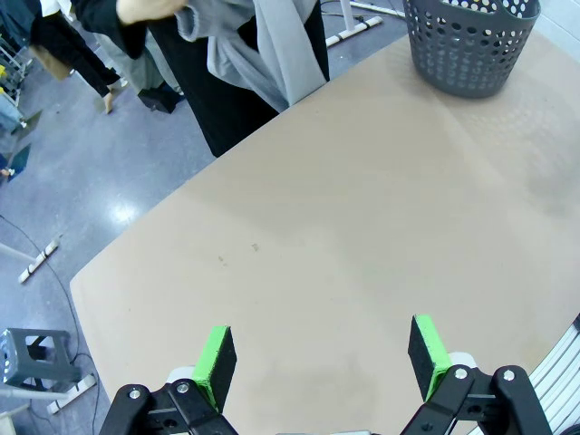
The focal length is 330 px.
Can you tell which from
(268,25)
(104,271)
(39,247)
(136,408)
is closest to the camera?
(136,408)

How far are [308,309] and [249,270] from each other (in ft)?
0.347

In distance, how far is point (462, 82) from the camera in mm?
455

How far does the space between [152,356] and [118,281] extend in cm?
15.4

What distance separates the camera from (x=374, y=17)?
1.760m

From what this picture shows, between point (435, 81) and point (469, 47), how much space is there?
0.125 meters

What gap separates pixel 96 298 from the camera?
1.723ft

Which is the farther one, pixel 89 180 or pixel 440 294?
pixel 89 180

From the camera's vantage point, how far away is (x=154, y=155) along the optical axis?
5.844ft

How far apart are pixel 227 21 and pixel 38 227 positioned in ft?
7.306

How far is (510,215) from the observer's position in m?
0.410

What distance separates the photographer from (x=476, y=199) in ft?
1.418

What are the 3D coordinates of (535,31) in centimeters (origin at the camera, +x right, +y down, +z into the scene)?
(59.2, -45.5, 52.1)

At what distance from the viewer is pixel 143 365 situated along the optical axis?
0.459 metres

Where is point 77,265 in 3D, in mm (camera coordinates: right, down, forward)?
(-1235, 257, 1637)

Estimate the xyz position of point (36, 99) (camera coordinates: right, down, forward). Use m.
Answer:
(-2.737, -1.328, 2.634)

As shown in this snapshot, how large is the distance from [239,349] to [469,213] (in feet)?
1.265

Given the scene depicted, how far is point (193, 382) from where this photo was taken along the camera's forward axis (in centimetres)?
9.3

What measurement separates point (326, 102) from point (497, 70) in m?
0.306

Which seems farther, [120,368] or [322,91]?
[322,91]

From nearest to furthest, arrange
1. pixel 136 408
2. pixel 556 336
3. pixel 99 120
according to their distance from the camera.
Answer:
pixel 136 408, pixel 556 336, pixel 99 120

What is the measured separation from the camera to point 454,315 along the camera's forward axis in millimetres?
385
